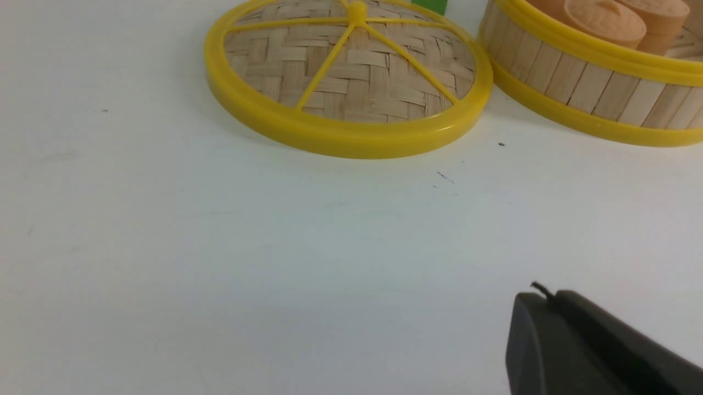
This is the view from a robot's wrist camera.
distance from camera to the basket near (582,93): 402 mm.
